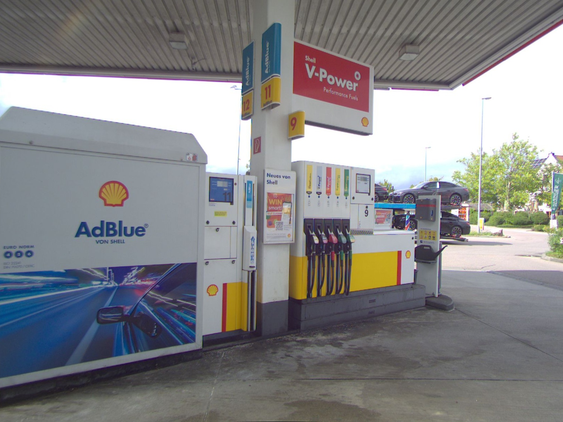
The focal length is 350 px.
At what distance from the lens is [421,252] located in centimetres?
617

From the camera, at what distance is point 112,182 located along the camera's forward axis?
10.3ft

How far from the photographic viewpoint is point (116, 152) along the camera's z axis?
3.14m

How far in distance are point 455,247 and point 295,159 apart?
15.7 metres

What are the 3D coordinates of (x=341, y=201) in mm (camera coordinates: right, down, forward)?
(824, -128, 4812)

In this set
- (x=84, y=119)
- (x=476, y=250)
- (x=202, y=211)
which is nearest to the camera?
(x=84, y=119)

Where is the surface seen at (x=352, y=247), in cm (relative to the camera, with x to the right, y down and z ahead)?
(100, 50, 494)

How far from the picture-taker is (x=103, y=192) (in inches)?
122

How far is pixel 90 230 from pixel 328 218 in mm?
2813

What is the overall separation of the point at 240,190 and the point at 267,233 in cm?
61

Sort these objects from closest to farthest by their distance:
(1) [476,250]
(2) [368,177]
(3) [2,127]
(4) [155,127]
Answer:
1. (3) [2,127]
2. (4) [155,127]
3. (2) [368,177]
4. (1) [476,250]

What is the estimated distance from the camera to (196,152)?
11.7ft

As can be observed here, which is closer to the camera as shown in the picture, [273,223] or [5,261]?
[5,261]

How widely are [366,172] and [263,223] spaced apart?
184cm

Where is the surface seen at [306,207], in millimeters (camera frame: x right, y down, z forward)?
(324, -43, 4509)

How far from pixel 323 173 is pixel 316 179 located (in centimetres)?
18

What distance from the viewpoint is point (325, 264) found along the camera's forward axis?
471cm

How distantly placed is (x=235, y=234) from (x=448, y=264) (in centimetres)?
952

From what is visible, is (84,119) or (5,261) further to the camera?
(84,119)

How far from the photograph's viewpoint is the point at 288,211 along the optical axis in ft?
14.3

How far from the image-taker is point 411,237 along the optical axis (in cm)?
578

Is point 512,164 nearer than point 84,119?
No

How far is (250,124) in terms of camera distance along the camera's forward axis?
14.4 feet
